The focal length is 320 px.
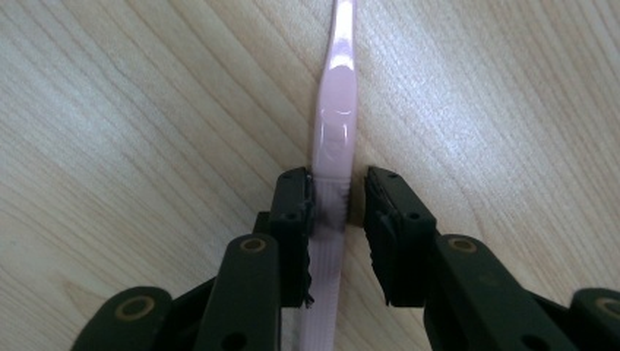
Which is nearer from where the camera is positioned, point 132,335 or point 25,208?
point 132,335

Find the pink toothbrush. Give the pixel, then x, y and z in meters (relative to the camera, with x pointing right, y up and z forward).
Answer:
(337,94), at (0.008, 0.022, 0.088)

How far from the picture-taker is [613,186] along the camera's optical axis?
0.105 metres

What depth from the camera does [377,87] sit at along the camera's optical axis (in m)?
0.099

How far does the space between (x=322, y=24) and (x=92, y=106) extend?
3.08 inches

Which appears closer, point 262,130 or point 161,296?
point 161,296

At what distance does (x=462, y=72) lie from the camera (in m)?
0.097

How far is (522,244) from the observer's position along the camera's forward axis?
0.111 meters

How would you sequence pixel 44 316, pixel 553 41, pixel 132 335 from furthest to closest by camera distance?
pixel 44 316 > pixel 553 41 > pixel 132 335

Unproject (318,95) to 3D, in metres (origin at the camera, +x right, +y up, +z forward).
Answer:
(0.003, 0.024, 0.096)

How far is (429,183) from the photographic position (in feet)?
0.349

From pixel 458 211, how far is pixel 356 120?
49 millimetres

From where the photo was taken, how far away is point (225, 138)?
10.4cm

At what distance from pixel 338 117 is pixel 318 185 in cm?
1.9

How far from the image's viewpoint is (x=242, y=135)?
104mm

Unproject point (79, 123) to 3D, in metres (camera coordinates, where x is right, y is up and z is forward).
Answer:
(-0.076, 0.017, 0.104)

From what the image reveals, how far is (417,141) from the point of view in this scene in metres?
0.103

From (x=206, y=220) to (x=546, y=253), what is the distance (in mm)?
121
